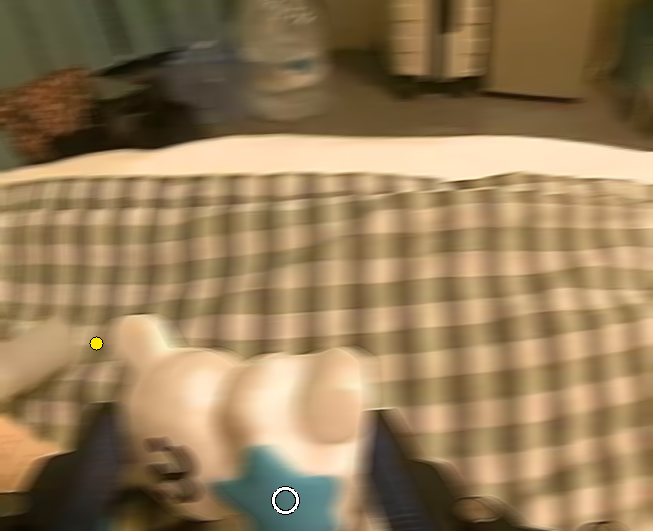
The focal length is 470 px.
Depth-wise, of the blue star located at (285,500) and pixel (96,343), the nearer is the blue star located at (285,500).
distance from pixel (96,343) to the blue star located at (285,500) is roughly 5.2 inches
